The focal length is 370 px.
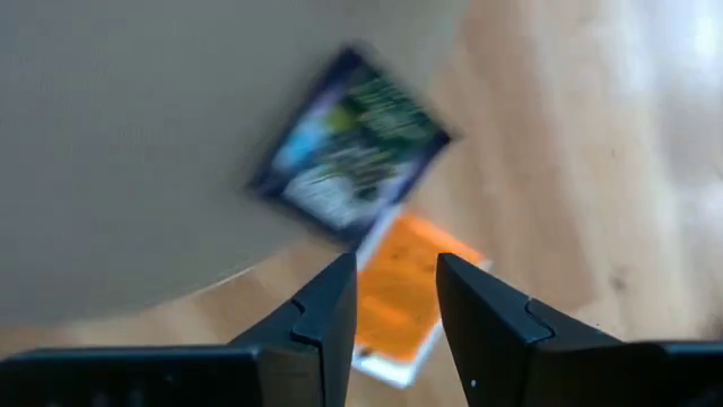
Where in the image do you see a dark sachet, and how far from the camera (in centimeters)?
[349,144], 16.0 centimeters

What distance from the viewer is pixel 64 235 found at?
0.15 metres

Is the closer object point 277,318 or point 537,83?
point 277,318

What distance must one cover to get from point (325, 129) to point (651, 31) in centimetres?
16.9

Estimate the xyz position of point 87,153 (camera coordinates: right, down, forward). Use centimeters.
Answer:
(-11.5, -2.1, 14.8)

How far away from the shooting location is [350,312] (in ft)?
0.28

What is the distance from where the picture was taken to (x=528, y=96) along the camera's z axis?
0.18 m

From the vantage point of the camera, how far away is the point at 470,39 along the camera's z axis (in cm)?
16.5

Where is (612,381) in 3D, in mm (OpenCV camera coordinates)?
(28, 20, 41)

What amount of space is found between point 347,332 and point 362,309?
0.10m

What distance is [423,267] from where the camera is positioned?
0.600ft

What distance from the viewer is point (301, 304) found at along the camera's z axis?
0.07 meters

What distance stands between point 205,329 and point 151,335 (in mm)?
24

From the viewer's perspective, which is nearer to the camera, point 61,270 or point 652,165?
point 61,270

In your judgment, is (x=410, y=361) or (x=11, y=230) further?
(x=410, y=361)

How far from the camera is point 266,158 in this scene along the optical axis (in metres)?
0.16

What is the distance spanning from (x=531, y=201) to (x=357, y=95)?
0.349 feet

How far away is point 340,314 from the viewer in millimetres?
73
